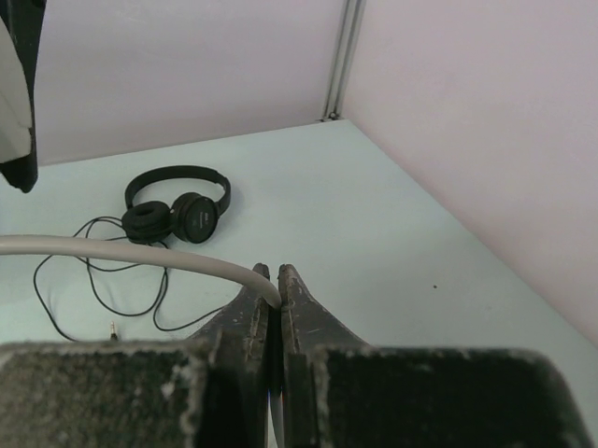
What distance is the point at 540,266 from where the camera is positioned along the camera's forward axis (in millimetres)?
585

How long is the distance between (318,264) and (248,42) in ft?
1.496

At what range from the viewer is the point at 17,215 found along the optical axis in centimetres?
55.8

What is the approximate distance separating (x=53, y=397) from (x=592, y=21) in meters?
0.608

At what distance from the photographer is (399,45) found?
729mm

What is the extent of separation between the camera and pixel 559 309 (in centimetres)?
57.4

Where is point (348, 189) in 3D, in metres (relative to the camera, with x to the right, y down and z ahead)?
(0.084, -0.061, 0.711)

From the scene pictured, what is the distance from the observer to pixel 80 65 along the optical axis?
2.112ft

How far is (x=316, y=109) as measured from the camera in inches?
36.80

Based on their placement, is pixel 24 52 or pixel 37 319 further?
pixel 37 319

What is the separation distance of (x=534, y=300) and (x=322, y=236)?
1.022 ft

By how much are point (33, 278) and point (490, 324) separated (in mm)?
592

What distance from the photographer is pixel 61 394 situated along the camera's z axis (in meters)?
0.031

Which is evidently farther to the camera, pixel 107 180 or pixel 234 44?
pixel 234 44

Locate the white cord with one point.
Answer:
(64, 247)

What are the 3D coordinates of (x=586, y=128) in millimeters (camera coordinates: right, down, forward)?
(343, -115, 497)

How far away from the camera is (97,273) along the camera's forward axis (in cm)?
50.6

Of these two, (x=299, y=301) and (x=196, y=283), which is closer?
(x=299, y=301)
